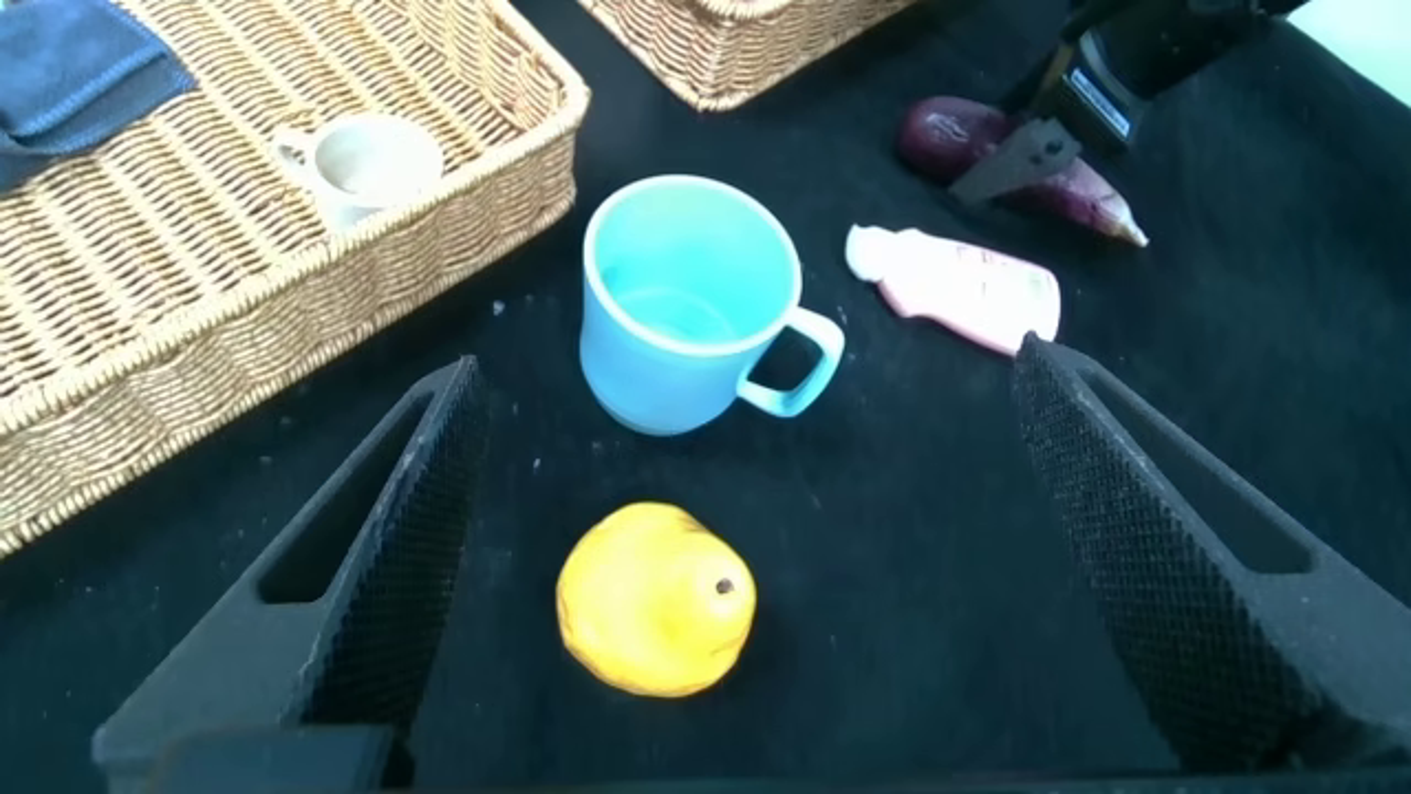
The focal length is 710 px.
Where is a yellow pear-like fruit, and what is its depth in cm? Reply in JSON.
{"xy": [655, 598], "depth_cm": 23.3}
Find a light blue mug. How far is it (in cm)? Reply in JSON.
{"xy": [688, 301], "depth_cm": 33.3}
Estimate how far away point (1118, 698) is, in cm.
31.6
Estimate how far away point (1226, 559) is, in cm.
7.7
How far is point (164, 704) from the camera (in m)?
0.066
